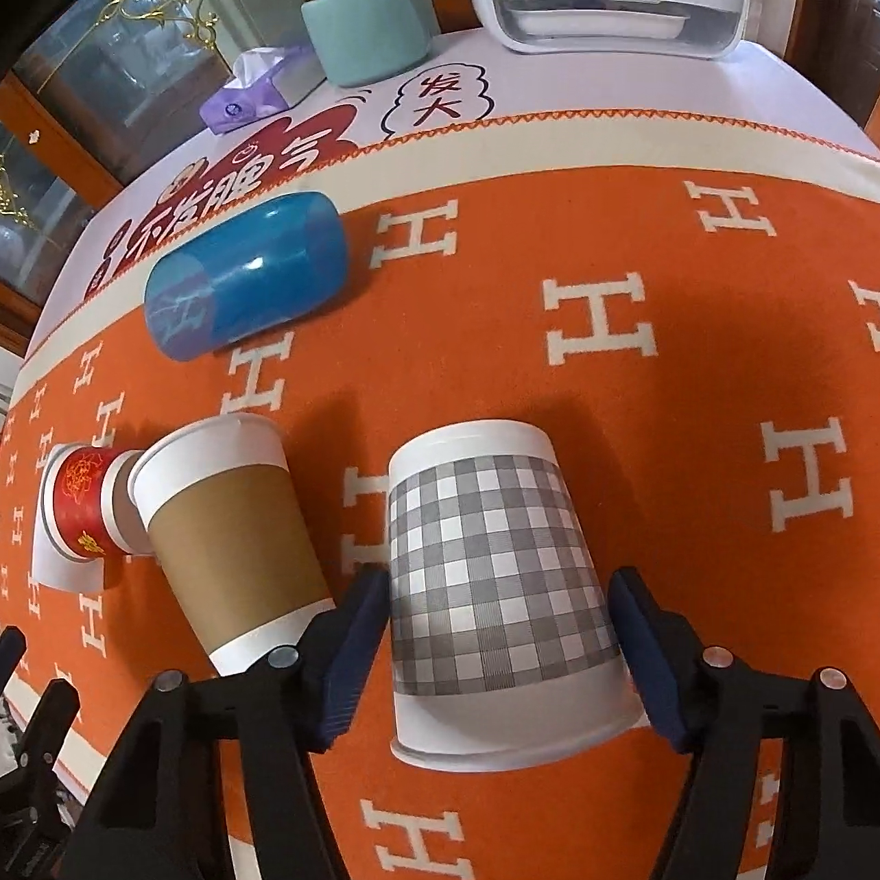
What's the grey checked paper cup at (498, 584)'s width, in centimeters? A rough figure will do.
5 cm
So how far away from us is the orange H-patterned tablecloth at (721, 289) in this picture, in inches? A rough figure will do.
6 in
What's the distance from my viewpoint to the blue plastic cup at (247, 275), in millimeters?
151 mm
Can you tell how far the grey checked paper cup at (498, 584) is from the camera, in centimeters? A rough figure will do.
9 cm
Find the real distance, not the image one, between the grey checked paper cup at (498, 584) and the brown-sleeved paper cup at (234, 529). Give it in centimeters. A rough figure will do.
9 cm
